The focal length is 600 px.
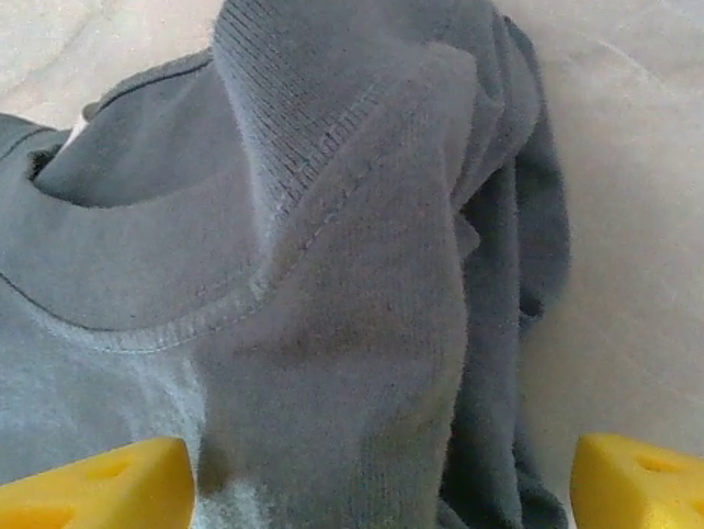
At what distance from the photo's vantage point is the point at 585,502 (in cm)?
8.9

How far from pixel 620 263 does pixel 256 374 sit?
93mm

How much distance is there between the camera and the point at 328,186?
0.08m

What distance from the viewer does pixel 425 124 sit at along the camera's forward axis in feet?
0.28

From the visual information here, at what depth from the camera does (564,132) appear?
0.474 ft

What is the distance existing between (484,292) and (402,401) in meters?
0.04

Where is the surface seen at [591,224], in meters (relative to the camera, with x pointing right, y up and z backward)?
(0.058, 0.010, -0.141)

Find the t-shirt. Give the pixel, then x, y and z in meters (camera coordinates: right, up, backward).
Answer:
(319, 304), at (-0.005, -0.006, -0.084)

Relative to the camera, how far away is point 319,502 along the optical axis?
0.08 metres

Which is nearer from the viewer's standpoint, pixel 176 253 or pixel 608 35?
pixel 176 253

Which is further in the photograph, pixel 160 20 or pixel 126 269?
pixel 160 20

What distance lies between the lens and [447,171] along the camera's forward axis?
3.45 inches

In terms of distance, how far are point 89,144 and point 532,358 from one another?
0.12 meters

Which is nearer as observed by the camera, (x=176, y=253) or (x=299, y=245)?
(x=299, y=245)

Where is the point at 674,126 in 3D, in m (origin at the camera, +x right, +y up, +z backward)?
(0.073, 0.031, -0.129)

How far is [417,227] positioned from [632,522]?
46mm

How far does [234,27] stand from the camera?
0.08 m

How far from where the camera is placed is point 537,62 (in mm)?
146
